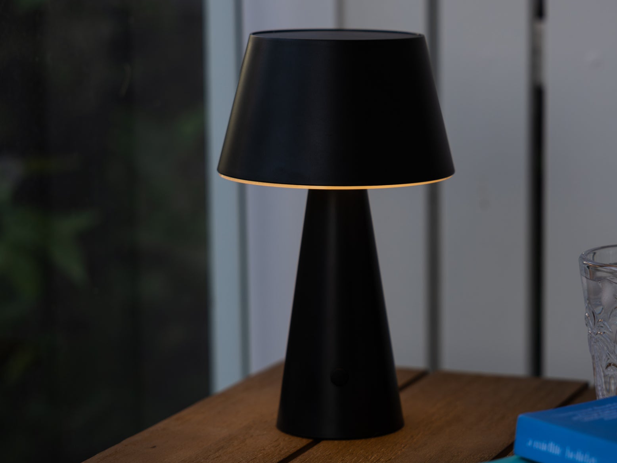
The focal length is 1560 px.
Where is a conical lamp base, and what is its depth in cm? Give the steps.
Position in the image: (340, 328)
Edges: (337, 191), (340, 437)
Size in the image = √((340 − 337)² + (437 − 191)²) = 246 px
Physical size ≈ 14.3 cm
Depth = focal length × physical size ÷ size in the image = 1560 × 14.3 ÷ 246 = 90.7 cm
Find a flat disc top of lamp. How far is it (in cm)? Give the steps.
Position in the image: (335, 35)
Edges: (253, 35), (418, 35)
Size in the image = 418 − 253 = 165 px
Physical size ≈ 10.1 cm
Depth = focal length × physical size ÷ size in the image = 1560 × 10.1 ÷ 165 = 95.5 cm
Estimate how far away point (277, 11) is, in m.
1.152
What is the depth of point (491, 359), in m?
1.140
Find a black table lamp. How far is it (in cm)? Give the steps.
Position in the image: (338, 156)
Edges: (335, 30), (341, 438)
Size in the image = √((341 − 335)² + (438 − 30)²) = 408 px
Physical size ≈ 22.8 cm
Depth = focal length × physical size ÷ size in the image = 1560 × 22.8 ÷ 408 = 87.2 cm
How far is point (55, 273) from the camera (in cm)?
106.6
